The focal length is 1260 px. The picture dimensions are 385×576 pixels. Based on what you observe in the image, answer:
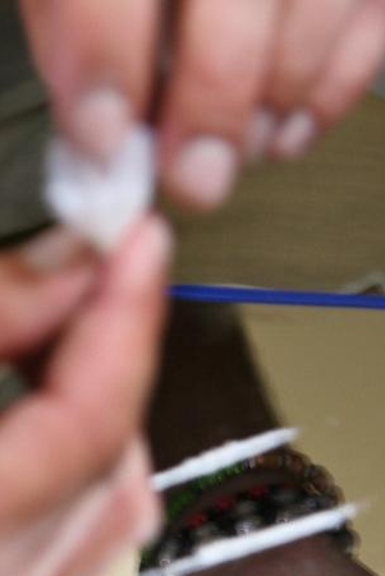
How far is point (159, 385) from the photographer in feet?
1.59

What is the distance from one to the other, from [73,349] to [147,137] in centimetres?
5

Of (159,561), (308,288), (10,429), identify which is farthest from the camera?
(308,288)

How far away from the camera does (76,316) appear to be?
278mm

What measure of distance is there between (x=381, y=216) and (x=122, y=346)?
327 millimetres

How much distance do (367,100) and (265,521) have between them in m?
0.22

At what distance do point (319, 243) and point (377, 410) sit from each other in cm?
9

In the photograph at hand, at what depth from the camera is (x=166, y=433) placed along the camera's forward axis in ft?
1.60

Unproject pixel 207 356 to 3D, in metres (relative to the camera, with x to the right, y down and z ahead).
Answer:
(0.01, 0.03, 0.51)

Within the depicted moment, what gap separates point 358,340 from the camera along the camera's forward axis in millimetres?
516

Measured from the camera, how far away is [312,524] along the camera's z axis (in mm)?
474

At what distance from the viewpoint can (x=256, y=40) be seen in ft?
0.89

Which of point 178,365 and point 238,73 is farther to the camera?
point 178,365

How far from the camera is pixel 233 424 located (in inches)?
19.8

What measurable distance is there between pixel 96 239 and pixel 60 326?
2cm

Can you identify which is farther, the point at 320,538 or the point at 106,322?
the point at 320,538

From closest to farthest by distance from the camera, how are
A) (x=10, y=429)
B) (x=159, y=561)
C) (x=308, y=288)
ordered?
(x=10, y=429) → (x=159, y=561) → (x=308, y=288)

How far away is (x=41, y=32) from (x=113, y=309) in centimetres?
8

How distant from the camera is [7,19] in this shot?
546 millimetres

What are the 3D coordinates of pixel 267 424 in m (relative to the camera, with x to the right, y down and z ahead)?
(0.03, 0.05, 0.50)

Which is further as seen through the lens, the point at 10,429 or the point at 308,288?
the point at 308,288

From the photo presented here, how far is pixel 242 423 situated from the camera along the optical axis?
503mm

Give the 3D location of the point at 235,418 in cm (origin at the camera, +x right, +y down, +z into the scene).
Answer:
(2, 5, 50)
